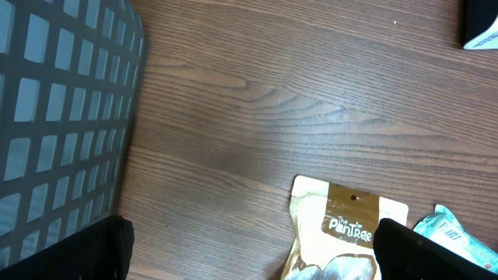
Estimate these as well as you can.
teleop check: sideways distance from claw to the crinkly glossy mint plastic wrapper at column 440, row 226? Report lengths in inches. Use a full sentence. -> The arm's lateral step to align the jaws with the crinkly glossy mint plastic wrapper at column 440, row 226 is 9.6 inches right.
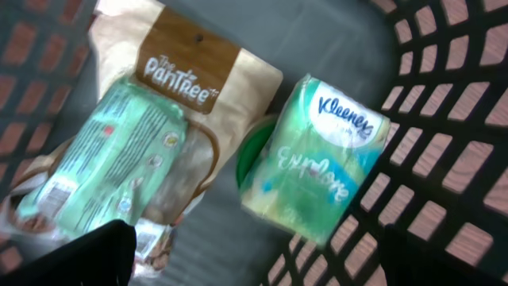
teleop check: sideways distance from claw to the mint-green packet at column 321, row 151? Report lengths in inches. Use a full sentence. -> The arm's lateral step to align the jaws with the mint-green packet at column 321, row 151 is 1.3 inches right.
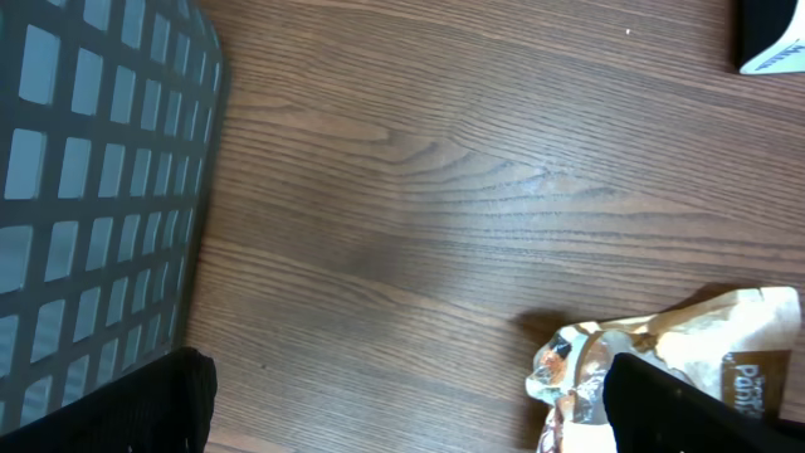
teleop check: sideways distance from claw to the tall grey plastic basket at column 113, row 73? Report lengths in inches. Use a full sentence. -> The arm's lateral step to align the jaws with the tall grey plastic basket at column 113, row 73 is 5.3 inches left.
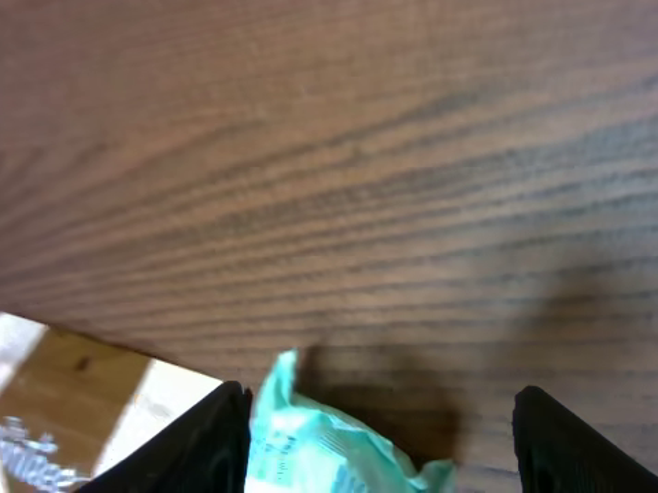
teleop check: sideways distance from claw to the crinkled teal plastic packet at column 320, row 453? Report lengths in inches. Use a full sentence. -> The arm's lateral step to align the jaws with the crinkled teal plastic packet at column 320, row 453 is 0.9 inches left.
